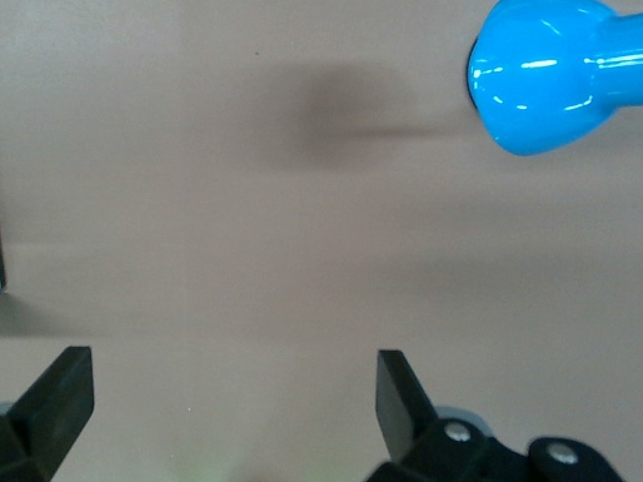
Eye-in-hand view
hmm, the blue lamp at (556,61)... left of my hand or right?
right
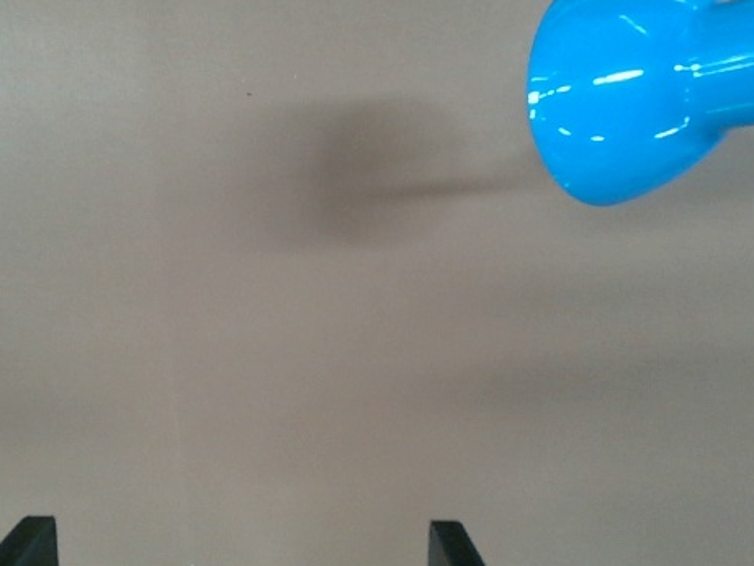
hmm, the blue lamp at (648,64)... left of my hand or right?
right
